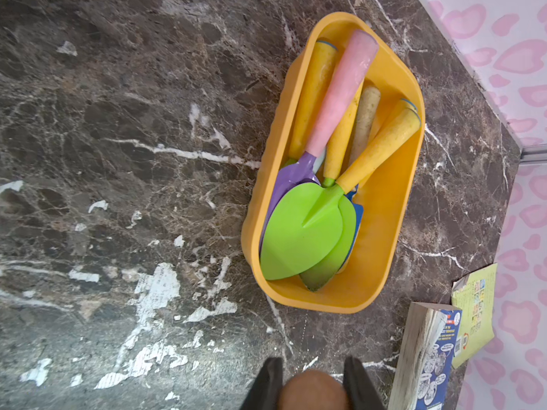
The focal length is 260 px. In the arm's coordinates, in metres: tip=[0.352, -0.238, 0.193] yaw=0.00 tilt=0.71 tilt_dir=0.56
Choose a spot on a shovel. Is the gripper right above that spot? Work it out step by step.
Shovel: pixel (348, 76)
Going straight down, the gripper lands at: (197, 263)
Error right in the image ≈ 0.109 m
Error up in the image ≈ 0.153 m
Image right, in the arm's axes = (cos(yaw), sin(yaw)) = (cos(0.00), sin(0.00)) = (1.000, 0.000)
Image up, in the arm's axes = (-sin(yaw), cos(yaw)) = (0.000, 1.000)
Move = error right × image right + error up × image up = 0.109 × (1.000, 0.000) + 0.153 × (0.000, 1.000) = (0.109, 0.153) m
New position = tip + move = (0.352, -0.238) + (0.109, 0.153) = (0.461, -0.085) m
Length of the move = √(0.109² + 0.153²) = 0.188 m
Lined up (within 0.02 m)? 0.188 ≥ 0.02, so no
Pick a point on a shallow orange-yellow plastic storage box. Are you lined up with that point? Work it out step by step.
Shallow orange-yellow plastic storage box: pixel (353, 288)
Going straight down, the gripper lands at: (197, 263)
Error right in the image ≈ 0.152 m
Error up in the image ≈ -0.040 m
Image right, in the arm's axes = (cos(yaw), sin(yaw)) = (cos(0.00), sin(0.00)) = (1.000, 0.000)
Image up, in the arm's axes = (-sin(yaw), cos(yaw)) = (0.000, 1.000)
Move = error right × image right + error up × image up = 0.152 × (1.000, 0.000) + (-0.040) × (0.000, 1.000) = (0.152, -0.040) m
New position = tip + move = (0.352, -0.238) + (0.152, -0.040) = (0.504, -0.278) m
Length of the move = √(0.152² + (-0.040)²) = 0.157 m
Lined up (within 0.02 m)? 0.157 ≥ 0.02, so no
